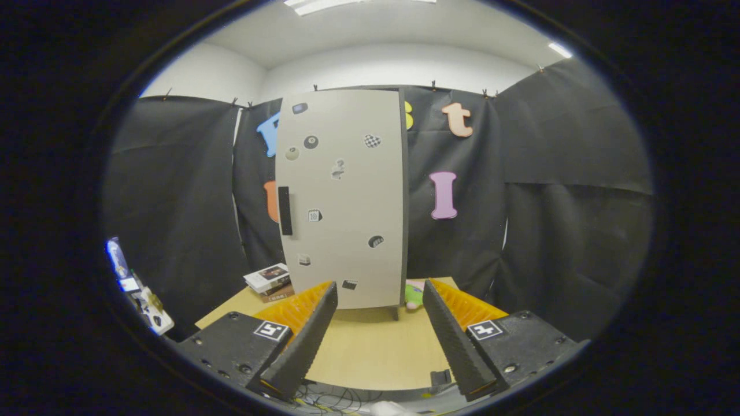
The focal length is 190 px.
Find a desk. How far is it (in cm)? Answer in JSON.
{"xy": [376, 346], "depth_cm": 48.5}
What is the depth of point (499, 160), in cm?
95.5
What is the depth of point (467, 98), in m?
0.91
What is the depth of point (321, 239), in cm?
51.6
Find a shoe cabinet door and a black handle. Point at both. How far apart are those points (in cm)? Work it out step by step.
Shoe cabinet door: pixel (347, 196), depth ≈ 50.4 cm
Black handle: pixel (285, 210), depth ≈ 48.8 cm
Gap in the image plane ≈ 18.1 cm
Depth gap = 50.4 - 48.8 = 1.6 cm
Distance = √(gap in the image plane² + depth gap²) = √(18.1² + 1.6²) = 18.2 cm
